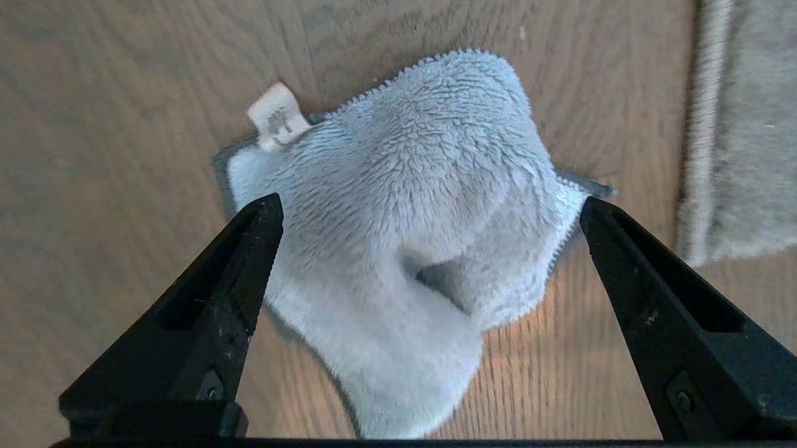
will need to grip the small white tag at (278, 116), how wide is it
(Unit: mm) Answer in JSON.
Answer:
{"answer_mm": 19}
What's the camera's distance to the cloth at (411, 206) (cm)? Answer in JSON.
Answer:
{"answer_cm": 13.7}
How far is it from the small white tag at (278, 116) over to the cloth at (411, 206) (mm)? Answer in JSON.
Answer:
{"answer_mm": 65}
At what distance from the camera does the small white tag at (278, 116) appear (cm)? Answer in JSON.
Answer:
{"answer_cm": 15.6}
